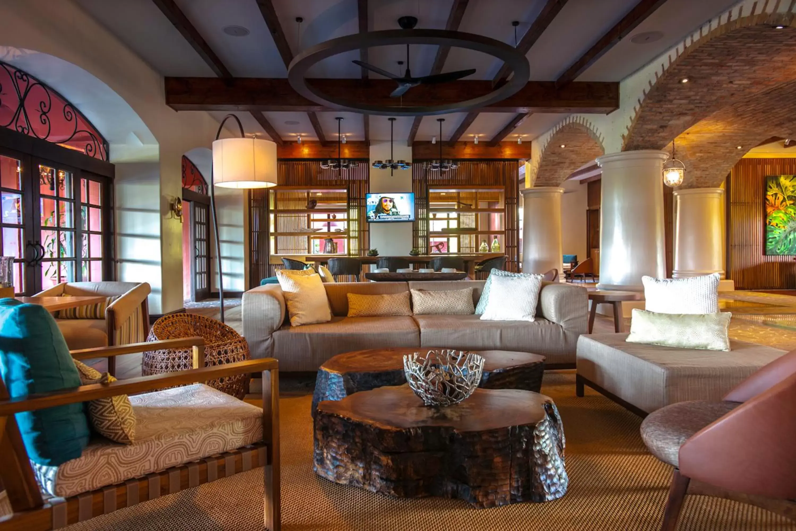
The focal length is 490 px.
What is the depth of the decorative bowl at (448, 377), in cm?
201.2
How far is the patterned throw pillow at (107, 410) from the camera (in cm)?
144.2
